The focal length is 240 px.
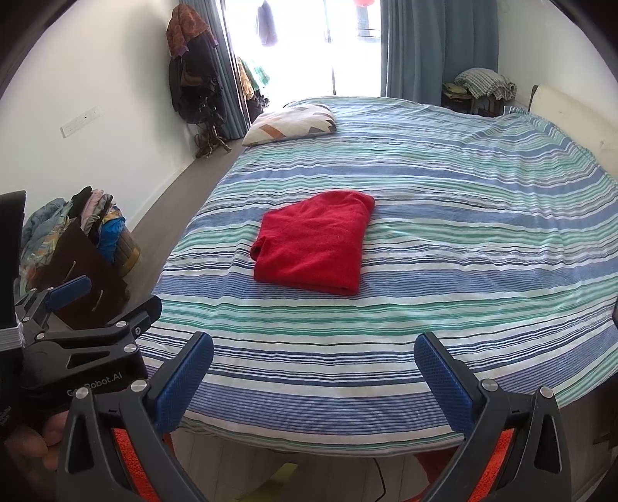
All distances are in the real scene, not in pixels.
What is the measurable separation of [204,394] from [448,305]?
391 millimetres

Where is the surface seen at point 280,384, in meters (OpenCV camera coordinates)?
(-0.042, 0.157, 0.286)

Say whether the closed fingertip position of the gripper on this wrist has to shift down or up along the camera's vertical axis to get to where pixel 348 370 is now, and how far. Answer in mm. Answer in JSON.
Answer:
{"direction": "down", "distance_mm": 102}

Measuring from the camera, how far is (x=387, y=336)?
31.4 cm

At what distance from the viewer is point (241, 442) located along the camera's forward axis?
0.259 meters

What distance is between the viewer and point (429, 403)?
238 mm

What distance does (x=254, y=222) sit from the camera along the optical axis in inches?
20.42

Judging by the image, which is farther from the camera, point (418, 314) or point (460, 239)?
point (460, 239)

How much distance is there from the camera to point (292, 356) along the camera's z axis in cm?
31.3

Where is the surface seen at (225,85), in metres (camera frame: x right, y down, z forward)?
(-0.881, -1.853, 1.800)

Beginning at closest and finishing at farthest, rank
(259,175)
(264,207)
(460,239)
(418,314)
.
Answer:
(418,314)
(460,239)
(264,207)
(259,175)

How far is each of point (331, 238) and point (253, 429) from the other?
1.057ft

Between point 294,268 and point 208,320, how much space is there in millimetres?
169

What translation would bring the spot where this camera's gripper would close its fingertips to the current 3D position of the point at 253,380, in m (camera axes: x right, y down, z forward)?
(-0.080, 0.120, 0.164)

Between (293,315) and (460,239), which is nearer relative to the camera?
(293,315)

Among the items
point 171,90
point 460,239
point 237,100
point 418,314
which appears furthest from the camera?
point 237,100

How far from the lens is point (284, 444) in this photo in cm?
24.8

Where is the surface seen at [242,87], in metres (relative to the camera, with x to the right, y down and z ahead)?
(-0.803, -2.074, 2.094)

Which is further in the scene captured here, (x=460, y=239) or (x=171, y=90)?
(x=171, y=90)

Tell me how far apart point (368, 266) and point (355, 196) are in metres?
0.170

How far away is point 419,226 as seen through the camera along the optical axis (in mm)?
453

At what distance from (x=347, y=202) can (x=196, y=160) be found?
7.591ft

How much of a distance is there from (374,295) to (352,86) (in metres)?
2.595

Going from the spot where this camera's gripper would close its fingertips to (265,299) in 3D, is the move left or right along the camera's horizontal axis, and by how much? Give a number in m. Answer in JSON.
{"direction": "left", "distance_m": 0.076}

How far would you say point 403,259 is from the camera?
0.401 metres

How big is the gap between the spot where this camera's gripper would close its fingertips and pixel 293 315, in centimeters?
23.3

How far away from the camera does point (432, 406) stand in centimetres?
23.5
